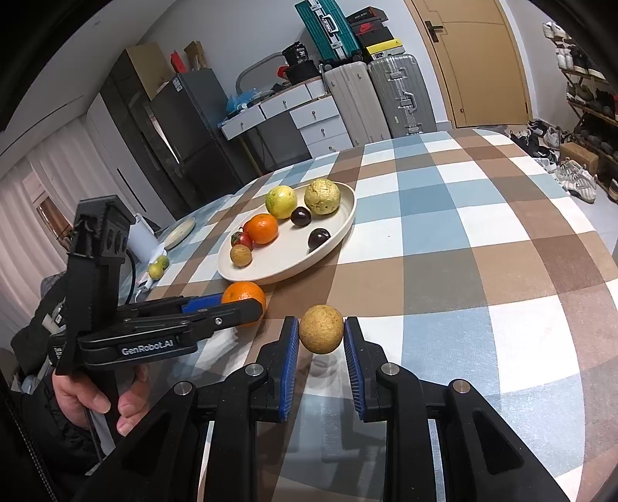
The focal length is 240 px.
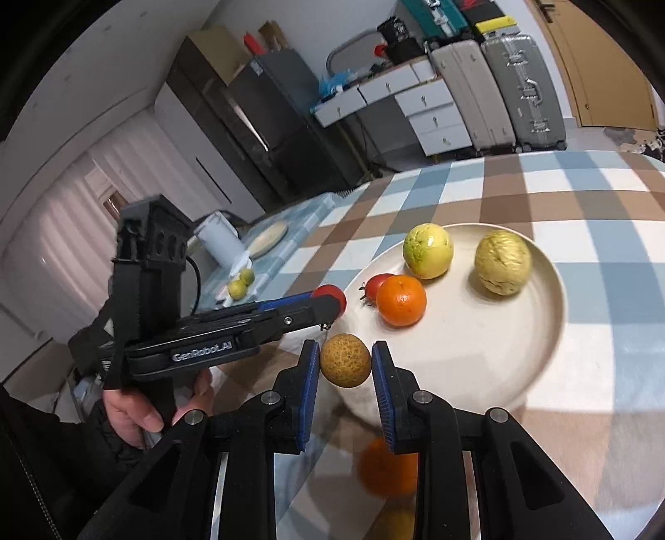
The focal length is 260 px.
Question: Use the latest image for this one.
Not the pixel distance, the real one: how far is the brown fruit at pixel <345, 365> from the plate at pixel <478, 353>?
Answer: 10.4 cm

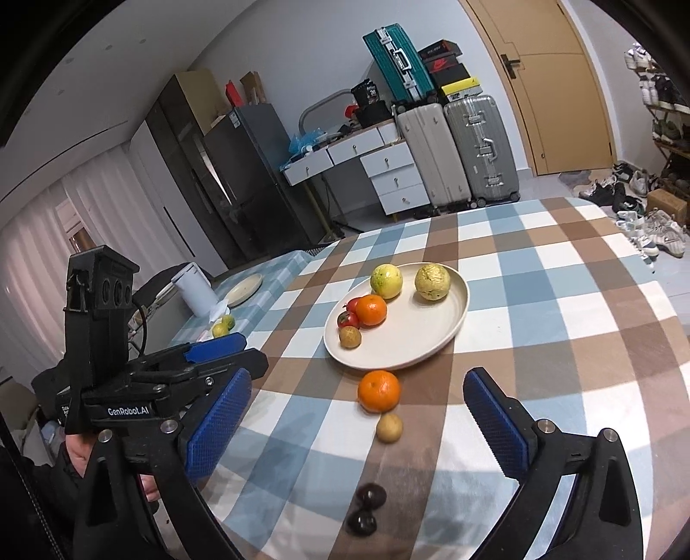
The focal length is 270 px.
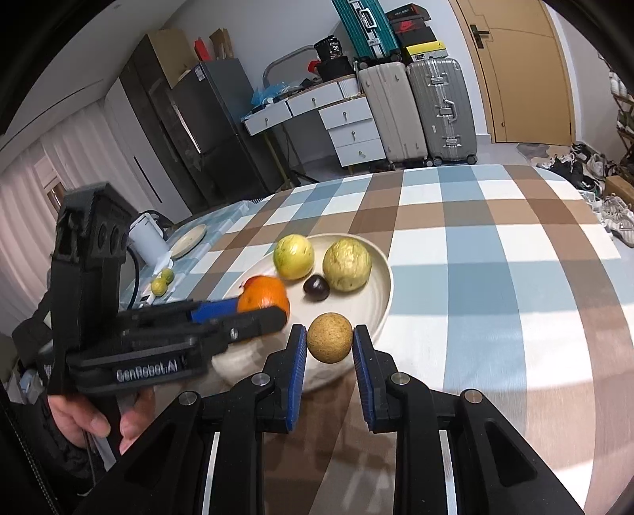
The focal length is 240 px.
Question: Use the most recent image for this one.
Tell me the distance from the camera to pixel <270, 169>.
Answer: 197.5 cm

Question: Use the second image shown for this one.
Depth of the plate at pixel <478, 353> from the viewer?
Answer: 15.8 cm

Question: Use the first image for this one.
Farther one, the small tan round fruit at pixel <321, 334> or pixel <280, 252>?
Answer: Pixel <280, 252>

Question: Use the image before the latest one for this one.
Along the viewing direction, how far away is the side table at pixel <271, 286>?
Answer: 92.6 cm

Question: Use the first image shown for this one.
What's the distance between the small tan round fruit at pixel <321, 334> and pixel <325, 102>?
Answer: 173.4 cm

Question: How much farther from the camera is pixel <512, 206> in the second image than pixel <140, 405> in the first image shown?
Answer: 11.8 cm

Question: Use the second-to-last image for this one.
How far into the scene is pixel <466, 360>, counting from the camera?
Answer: 25.0 cm

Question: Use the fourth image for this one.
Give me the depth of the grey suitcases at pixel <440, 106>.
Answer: 109.1 cm

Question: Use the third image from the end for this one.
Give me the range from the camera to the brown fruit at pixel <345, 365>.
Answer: 11.5 cm

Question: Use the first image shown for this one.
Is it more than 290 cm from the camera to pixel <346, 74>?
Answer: No

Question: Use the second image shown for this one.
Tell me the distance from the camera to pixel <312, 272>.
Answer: 37.7 cm

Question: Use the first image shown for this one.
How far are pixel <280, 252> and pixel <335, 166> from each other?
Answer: 26.5 cm

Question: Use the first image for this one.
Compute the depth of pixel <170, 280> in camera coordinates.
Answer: 38.7 cm

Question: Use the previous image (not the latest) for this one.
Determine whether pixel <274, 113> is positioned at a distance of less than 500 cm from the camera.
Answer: Yes

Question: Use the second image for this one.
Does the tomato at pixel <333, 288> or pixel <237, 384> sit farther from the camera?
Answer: Pixel <237, 384>

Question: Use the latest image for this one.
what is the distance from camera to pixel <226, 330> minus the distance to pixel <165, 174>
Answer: -217.0 cm

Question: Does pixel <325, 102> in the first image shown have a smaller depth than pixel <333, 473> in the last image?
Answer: No

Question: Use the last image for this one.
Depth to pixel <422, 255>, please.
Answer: 24.3 cm

